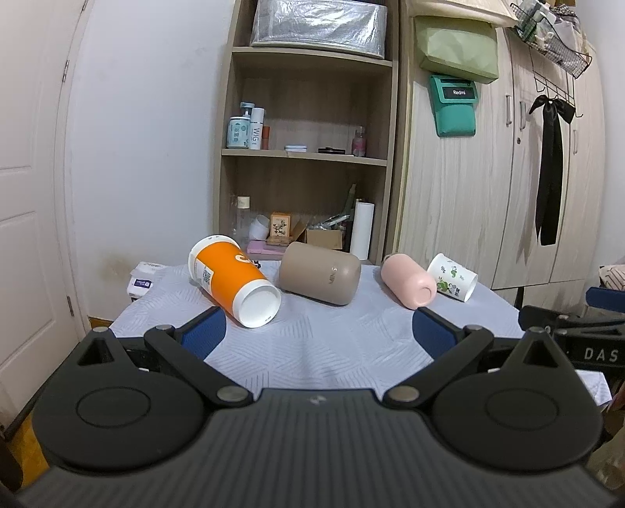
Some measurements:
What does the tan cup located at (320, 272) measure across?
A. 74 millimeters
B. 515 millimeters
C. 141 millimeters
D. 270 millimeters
A
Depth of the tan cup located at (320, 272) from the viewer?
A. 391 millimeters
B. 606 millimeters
A
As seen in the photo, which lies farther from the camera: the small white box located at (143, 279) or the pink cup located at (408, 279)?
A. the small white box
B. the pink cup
A
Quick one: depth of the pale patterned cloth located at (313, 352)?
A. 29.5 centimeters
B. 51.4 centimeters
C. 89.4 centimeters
A
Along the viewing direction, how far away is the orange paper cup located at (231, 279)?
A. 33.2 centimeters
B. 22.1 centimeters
A
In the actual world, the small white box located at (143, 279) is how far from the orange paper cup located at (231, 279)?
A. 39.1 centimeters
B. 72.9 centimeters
B
